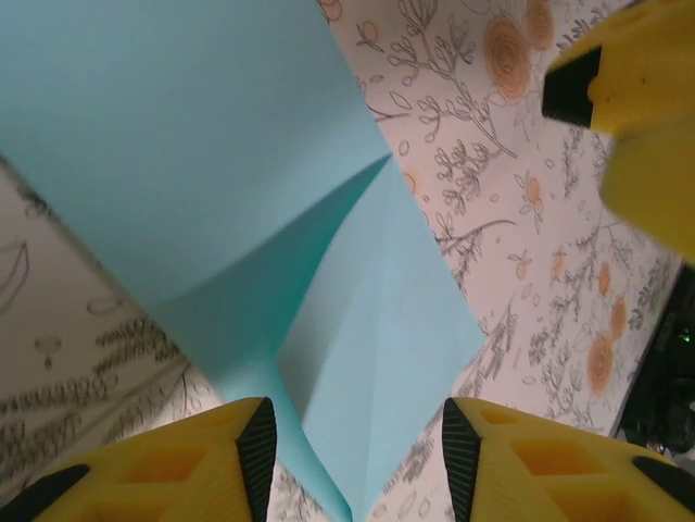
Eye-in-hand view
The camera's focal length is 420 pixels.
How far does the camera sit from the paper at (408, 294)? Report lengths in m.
0.162 m
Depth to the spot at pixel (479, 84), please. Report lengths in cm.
18.7 cm
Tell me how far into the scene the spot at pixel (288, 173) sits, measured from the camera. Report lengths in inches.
5.0 in
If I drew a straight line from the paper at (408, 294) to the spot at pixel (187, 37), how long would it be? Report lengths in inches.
4.3 in
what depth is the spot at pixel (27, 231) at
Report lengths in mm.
88 mm
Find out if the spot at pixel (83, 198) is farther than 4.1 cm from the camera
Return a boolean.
true
